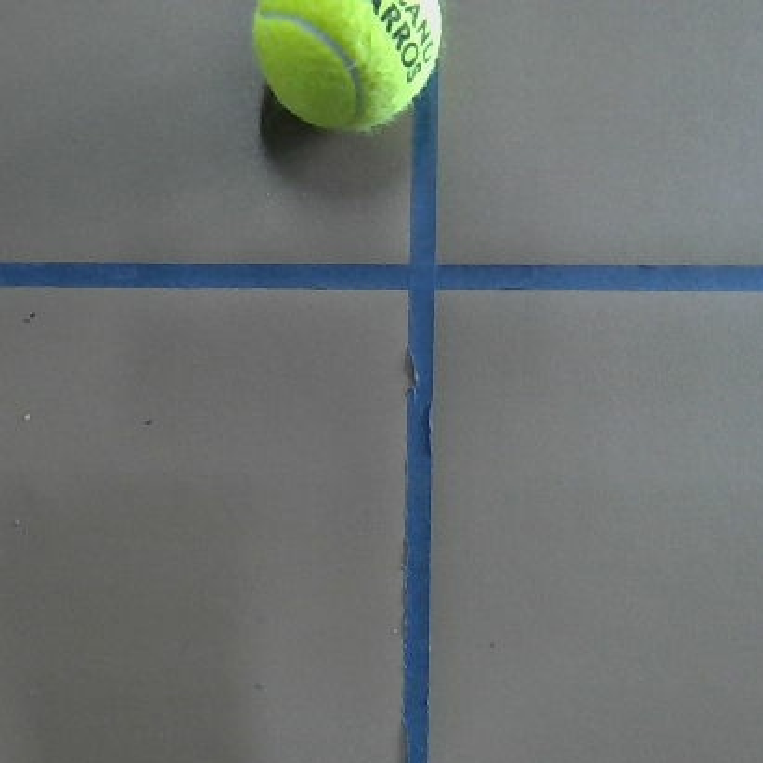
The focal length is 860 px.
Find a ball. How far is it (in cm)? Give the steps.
Position in the image: (346, 64)
Opposite edges: (260, 65), (435, 65)
Size in the image = 435 − 260 = 175 px
Physical size ≈ 6.3 cm
Distance from the camera = focal length × physical size ÷ size in the image = 860 × 6.3 ÷ 175 = 31.0 cm
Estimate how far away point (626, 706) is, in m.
0.341
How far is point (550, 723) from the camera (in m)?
0.342
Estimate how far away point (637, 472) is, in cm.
34.2
